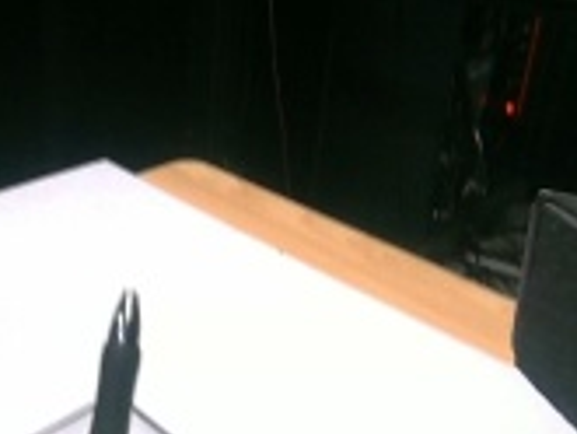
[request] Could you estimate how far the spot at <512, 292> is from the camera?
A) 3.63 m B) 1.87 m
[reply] B
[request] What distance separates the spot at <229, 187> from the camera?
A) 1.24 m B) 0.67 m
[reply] B
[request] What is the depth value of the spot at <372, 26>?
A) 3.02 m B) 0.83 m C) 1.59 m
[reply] C
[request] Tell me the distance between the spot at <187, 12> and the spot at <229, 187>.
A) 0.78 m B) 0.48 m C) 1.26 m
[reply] A
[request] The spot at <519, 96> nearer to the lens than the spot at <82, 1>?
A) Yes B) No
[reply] B
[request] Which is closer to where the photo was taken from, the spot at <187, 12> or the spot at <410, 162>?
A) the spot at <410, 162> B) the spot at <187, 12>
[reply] B
